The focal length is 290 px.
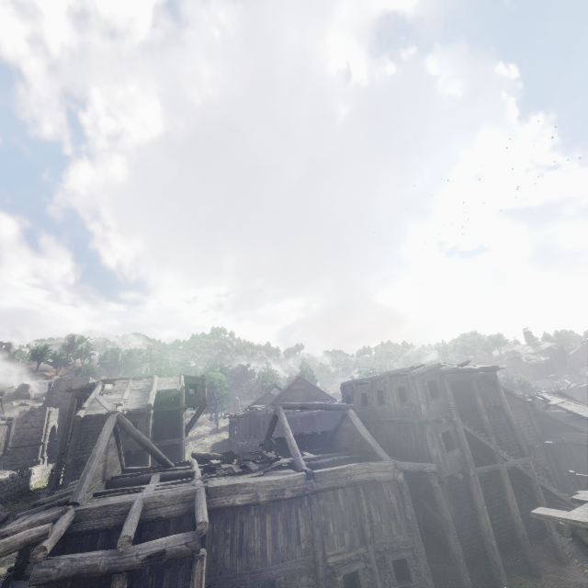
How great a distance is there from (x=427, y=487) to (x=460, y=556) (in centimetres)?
295

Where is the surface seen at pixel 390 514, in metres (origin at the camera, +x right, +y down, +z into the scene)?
(4.49, 10.29, 13.74)

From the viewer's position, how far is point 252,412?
3469cm

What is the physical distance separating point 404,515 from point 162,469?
13.4 m

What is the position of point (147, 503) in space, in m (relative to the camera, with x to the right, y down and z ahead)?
(-5.64, 8.04, 11.31)

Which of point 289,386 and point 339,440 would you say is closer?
point 339,440

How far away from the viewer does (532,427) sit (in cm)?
2194

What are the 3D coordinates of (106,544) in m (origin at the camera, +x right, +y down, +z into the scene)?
(-6.71, 8.94, 10.50)

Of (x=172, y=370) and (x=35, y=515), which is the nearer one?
(x=35, y=515)

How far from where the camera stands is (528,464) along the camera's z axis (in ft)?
58.4

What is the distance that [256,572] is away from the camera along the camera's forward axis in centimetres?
1138

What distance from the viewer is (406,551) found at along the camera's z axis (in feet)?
43.4

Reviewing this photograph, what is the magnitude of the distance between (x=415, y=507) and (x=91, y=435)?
23.7 meters

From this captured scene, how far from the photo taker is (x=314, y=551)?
40.0 ft

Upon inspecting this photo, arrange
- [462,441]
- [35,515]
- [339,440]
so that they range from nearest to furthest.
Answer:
[35,515]
[462,441]
[339,440]

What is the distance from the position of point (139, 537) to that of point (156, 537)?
61 cm

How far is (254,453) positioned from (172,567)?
7.26 m

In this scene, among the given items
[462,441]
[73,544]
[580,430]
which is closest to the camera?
[73,544]

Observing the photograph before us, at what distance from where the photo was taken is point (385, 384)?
20.1 meters

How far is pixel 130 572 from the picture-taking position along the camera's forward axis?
1028cm

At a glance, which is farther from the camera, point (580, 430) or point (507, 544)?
point (580, 430)

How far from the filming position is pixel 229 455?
55.7ft

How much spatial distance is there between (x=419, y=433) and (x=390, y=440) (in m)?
2.91
